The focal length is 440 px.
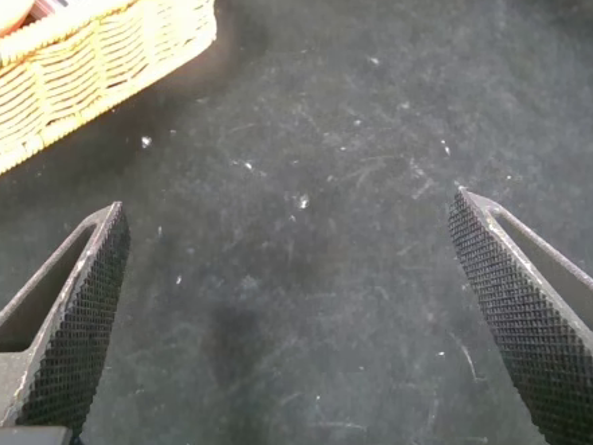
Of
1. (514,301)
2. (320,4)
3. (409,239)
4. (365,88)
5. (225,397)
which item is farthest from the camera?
(320,4)

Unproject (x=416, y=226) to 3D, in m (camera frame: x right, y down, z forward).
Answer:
(0.064, 0.002, 0.244)

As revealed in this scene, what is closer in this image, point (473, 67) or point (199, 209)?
point (199, 209)

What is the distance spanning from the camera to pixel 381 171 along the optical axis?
0.831ft

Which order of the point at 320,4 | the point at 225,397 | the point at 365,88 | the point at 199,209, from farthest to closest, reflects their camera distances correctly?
the point at 320,4, the point at 365,88, the point at 199,209, the point at 225,397

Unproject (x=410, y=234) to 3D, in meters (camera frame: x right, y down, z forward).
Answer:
(0.061, 0.007, 0.241)

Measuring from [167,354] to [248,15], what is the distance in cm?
21.4

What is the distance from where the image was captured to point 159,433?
173 millimetres

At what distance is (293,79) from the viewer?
0.872ft

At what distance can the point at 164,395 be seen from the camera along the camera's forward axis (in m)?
0.179

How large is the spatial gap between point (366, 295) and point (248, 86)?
0.137 m

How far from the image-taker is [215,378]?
18.7 centimetres

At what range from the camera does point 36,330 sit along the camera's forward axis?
0.248ft

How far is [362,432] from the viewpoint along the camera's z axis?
0.631ft

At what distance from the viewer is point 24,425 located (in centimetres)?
6.2

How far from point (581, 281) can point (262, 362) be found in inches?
5.38

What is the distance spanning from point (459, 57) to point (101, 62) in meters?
0.233

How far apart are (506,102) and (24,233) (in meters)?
0.298

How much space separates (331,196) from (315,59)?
9.7cm

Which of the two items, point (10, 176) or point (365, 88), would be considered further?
point (365, 88)

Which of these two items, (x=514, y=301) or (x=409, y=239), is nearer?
(x=514, y=301)

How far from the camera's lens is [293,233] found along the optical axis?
0.225 meters

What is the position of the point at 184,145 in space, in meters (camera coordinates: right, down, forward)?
(-0.061, -0.041, 0.230)
